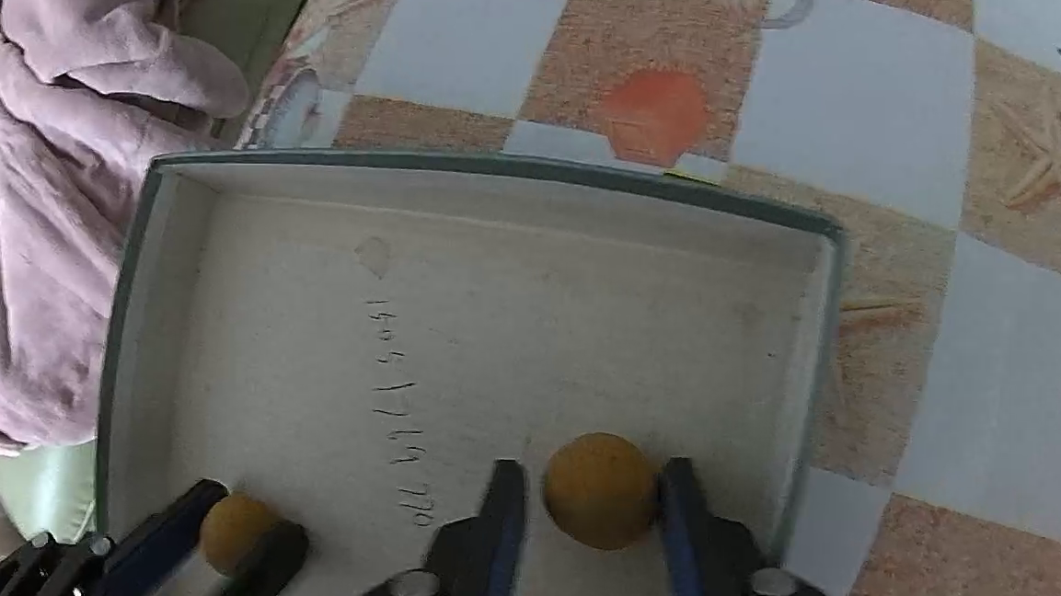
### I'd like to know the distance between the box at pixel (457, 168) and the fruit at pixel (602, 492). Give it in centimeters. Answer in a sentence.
The 3D distance between the box at pixel (457, 168) and the fruit at pixel (602, 492) comes to 7.4 centimeters.

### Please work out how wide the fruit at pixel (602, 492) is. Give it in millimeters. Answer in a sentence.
A gripper closing on the fruit at pixel (602, 492) needs an opening of about 23 millimeters.

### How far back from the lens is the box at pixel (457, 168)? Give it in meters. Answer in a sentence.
From where the picture was taken, the box at pixel (457, 168) is about 0.116 meters away.

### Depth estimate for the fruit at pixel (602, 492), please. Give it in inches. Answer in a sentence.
The depth of the fruit at pixel (602, 492) is 4.3 inches.

